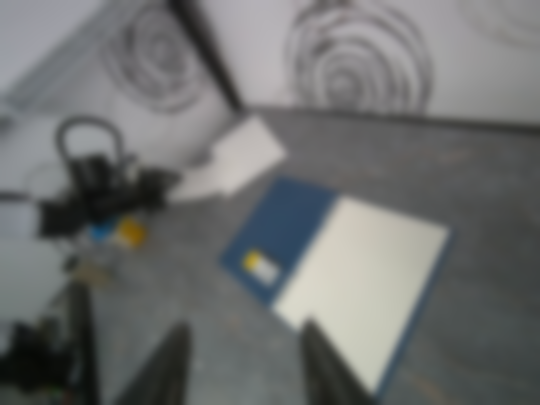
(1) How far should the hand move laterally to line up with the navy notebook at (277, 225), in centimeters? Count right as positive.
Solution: +5.8
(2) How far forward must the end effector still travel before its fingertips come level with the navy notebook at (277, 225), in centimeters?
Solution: 29.5
